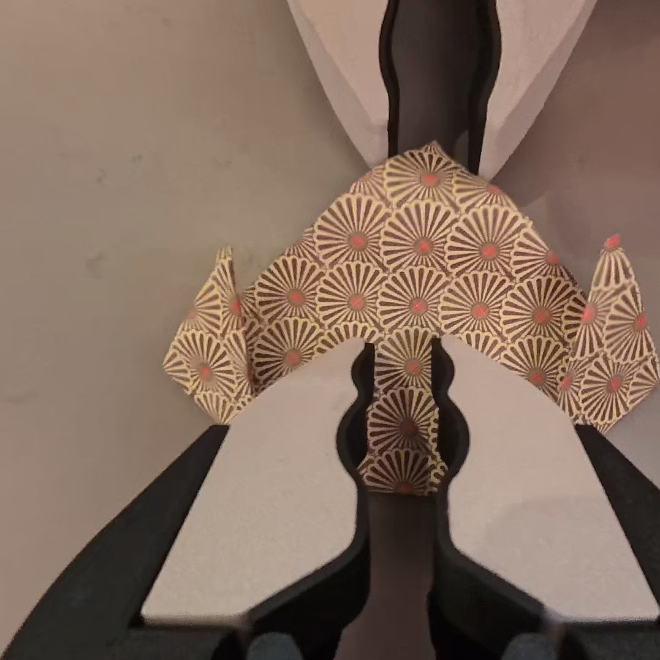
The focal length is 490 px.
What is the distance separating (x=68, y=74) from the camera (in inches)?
7.16

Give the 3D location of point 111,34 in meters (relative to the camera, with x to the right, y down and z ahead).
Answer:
(-0.066, -0.091, 0.182)

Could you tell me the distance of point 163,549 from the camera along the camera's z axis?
0.072m

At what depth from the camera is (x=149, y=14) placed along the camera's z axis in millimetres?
181

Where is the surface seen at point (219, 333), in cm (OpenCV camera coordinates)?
(-2.9, 0.3, 14.3)

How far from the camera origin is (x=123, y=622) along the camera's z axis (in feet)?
0.207

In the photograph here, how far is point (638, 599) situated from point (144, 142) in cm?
17.7

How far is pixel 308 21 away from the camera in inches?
4.82

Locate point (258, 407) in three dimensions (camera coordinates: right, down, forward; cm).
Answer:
(-1.3, 1.7, 10.2)

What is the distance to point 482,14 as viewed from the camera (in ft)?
0.395

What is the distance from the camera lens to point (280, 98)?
0.551 feet

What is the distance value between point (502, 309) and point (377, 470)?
0.059 metres

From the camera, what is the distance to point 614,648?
0.165 ft

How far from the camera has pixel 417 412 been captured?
140 millimetres
